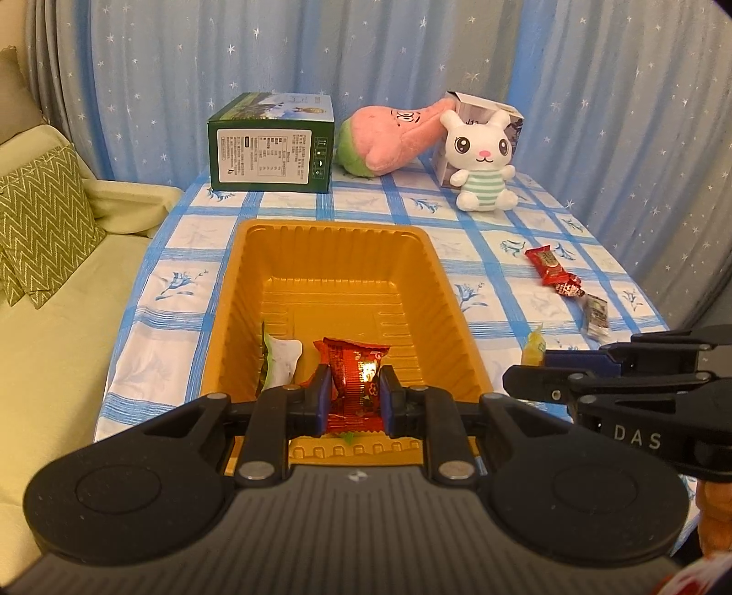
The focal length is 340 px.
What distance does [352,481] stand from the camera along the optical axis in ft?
0.189

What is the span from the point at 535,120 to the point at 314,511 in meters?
0.975

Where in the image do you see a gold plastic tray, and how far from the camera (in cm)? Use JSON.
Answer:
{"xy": [341, 256], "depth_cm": 39.6}

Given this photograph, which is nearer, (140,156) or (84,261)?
(84,261)

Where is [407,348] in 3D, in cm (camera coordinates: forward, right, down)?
(34.7, 5.3, 6.1)

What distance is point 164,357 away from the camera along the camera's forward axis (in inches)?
11.58

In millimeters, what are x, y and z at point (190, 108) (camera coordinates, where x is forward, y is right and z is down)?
(842, -504, -546)

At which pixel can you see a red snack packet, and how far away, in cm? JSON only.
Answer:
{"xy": [355, 371], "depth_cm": 15.2}

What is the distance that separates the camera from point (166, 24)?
652 mm

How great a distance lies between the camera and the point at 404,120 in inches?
23.38

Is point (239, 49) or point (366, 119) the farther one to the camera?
point (239, 49)

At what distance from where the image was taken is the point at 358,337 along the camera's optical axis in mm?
351

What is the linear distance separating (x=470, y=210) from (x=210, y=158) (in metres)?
0.461

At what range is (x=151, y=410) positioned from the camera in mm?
250

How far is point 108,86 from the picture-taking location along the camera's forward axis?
76.8cm

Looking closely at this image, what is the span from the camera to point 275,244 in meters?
0.376

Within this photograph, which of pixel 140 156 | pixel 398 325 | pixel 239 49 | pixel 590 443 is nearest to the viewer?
pixel 590 443

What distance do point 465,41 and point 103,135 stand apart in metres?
1.205

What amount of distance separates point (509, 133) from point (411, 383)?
52.1cm
